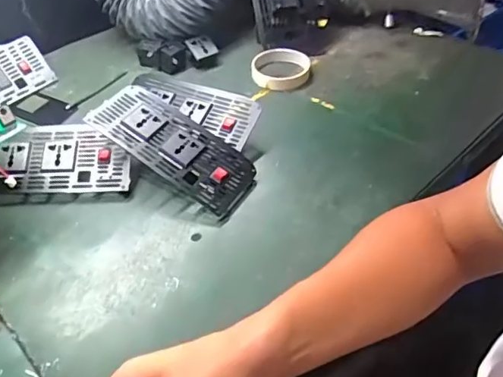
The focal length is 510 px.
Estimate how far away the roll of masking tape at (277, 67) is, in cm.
74.3
